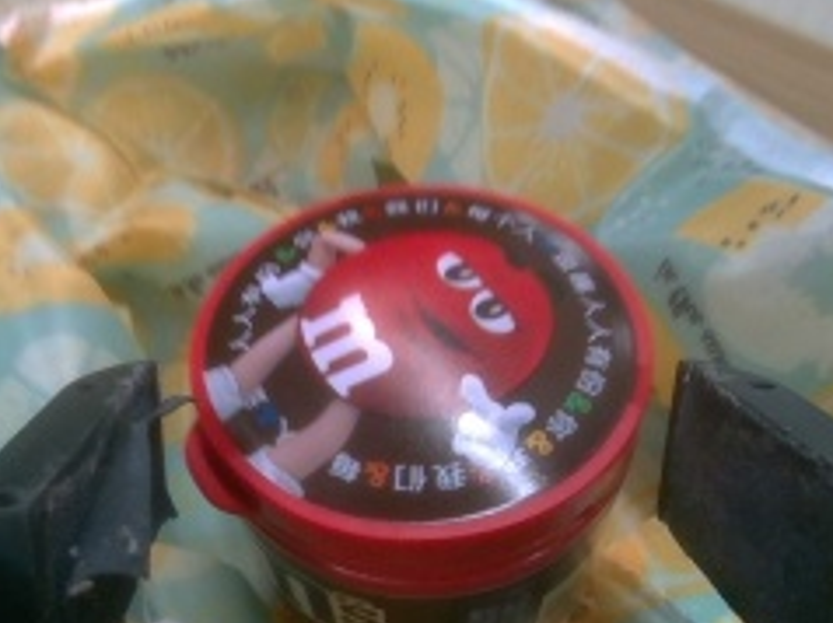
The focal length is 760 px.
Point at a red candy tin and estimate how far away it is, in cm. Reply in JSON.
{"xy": [421, 348], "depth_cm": 8.4}
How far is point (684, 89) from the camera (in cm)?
15.3
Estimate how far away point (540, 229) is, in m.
0.093
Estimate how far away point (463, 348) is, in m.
0.084
